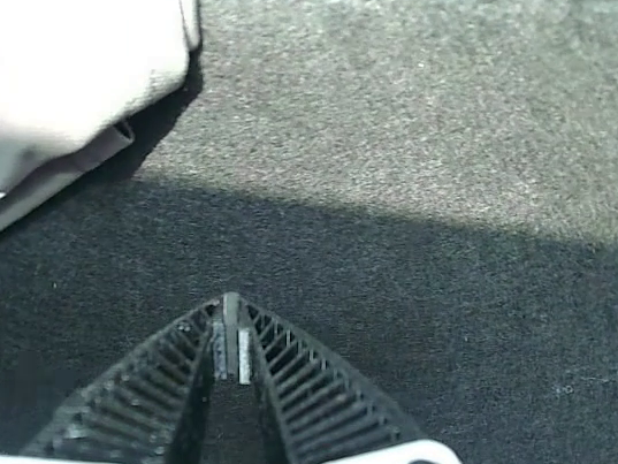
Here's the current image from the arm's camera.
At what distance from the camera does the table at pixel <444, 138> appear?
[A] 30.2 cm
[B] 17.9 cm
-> [B]
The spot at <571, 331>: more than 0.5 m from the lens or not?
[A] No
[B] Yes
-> [A]
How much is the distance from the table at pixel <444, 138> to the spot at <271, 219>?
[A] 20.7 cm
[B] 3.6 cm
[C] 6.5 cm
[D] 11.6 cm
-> [C]
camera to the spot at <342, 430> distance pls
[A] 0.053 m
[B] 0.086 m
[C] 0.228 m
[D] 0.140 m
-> [B]
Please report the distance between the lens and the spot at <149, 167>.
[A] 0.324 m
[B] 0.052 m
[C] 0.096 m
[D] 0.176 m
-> [D]
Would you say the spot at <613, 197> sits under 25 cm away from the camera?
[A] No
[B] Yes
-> [B]
